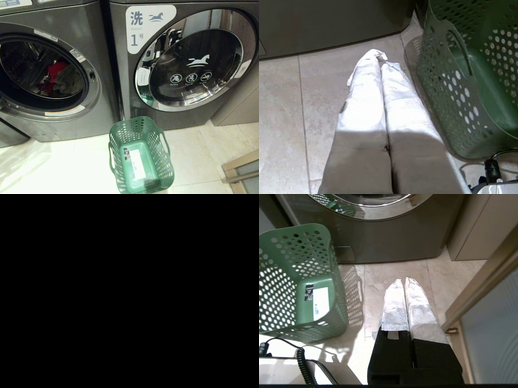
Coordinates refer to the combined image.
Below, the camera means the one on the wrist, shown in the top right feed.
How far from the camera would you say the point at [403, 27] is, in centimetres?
Approximately 91.9 cm.
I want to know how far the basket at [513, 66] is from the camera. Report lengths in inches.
About 32.3 in from the camera.
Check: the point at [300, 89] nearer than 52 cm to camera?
No
